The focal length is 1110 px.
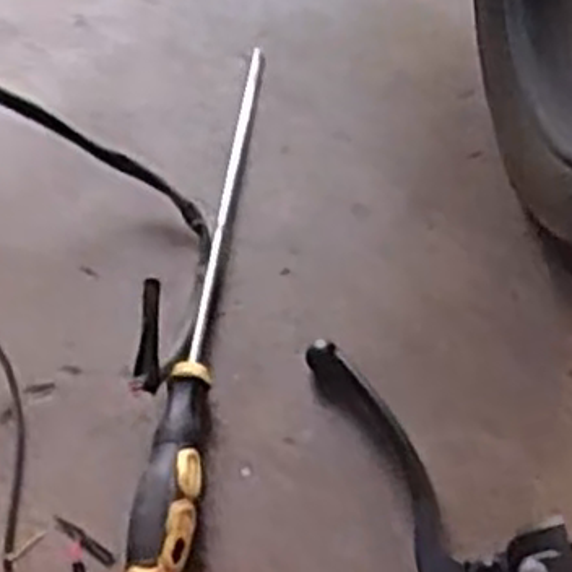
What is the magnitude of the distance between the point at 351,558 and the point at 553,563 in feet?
0.329

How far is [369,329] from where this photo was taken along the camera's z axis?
58.6 cm

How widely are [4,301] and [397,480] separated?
8.92 inches

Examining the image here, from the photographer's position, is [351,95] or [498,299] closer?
[498,299]

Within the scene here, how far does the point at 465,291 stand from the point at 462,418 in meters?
0.077

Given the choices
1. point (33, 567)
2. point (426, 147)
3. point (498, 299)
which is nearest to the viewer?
point (33, 567)

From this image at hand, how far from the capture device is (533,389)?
56.1cm

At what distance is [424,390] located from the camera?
565 millimetres

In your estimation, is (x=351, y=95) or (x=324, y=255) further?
(x=351, y=95)

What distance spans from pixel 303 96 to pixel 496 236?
0.153 meters

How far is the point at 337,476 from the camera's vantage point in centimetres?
53.9

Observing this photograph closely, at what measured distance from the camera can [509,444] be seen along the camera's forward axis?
0.545 meters

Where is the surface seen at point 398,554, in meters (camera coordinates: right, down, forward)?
(0.052, 0.123, 0.516)

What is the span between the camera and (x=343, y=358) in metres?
0.558

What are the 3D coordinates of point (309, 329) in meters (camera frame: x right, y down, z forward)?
(0.013, 0.022, 0.586)

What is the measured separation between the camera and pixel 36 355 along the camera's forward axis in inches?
22.76

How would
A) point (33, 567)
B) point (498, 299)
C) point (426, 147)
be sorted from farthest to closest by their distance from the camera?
point (426, 147)
point (498, 299)
point (33, 567)

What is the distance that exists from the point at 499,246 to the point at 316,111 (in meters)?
0.145

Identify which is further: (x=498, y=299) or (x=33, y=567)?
(x=498, y=299)

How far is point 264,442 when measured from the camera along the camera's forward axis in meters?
0.546

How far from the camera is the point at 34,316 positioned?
0.590 meters

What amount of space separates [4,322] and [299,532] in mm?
191

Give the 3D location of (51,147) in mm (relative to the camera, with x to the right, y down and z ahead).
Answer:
(-138, -82, 653)
